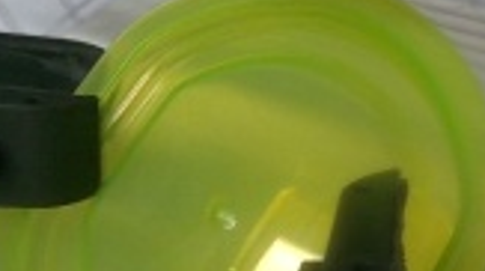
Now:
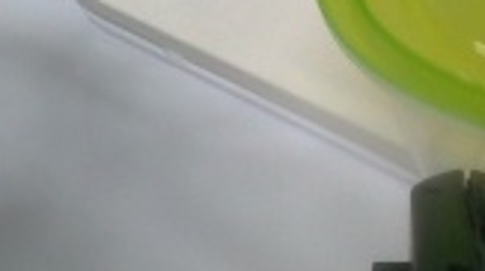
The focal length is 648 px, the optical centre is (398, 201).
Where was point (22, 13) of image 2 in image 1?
out of view
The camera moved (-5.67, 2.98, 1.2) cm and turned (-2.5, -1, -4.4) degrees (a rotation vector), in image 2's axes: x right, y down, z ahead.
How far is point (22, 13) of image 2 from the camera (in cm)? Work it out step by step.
In image 1: out of view, so can't triangulate
Estimated depth ≈ 25.9 cm
